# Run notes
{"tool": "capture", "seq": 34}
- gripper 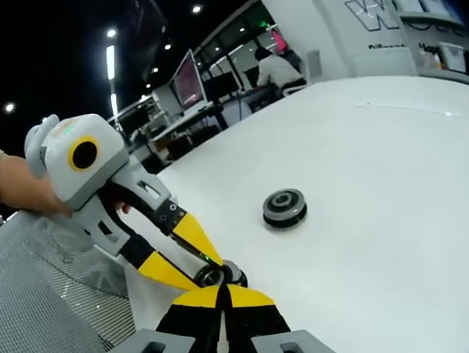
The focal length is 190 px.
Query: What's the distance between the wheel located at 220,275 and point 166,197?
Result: 7.5 cm
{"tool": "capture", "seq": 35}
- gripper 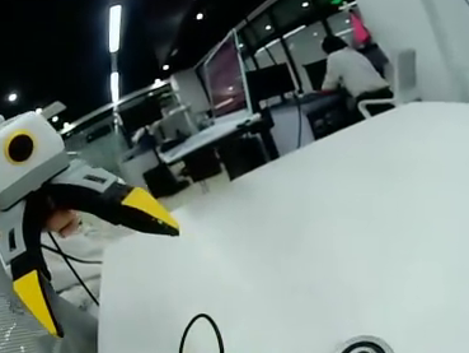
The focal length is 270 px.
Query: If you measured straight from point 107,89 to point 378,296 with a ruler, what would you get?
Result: 495.1 cm
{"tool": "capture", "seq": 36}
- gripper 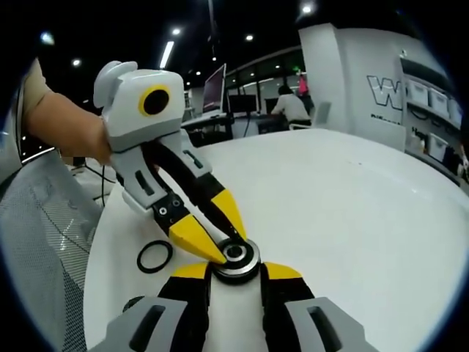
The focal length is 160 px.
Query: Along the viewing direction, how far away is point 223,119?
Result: 63.4 cm
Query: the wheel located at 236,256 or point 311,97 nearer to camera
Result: The wheel located at 236,256
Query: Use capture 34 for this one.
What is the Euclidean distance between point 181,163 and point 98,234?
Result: 44.4 cm
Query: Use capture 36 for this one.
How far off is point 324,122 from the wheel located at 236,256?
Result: 201.2 cm
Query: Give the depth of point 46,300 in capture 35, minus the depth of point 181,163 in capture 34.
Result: -43.2 cm
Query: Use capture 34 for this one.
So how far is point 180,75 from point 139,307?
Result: 90.8 cm
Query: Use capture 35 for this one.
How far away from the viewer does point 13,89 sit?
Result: 256.5 cm
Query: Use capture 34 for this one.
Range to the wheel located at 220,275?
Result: 12.8 cm
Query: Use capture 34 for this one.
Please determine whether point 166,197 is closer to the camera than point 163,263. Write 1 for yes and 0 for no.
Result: 0
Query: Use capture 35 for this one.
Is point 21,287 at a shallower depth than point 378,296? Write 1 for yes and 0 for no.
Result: 1
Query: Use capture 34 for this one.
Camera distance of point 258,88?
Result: 204.1 cm
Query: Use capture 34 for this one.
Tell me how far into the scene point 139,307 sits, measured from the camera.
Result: 14.2 cm
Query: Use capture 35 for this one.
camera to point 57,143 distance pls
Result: 19.1 cm
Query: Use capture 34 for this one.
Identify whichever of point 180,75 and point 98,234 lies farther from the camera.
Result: Point 180,75
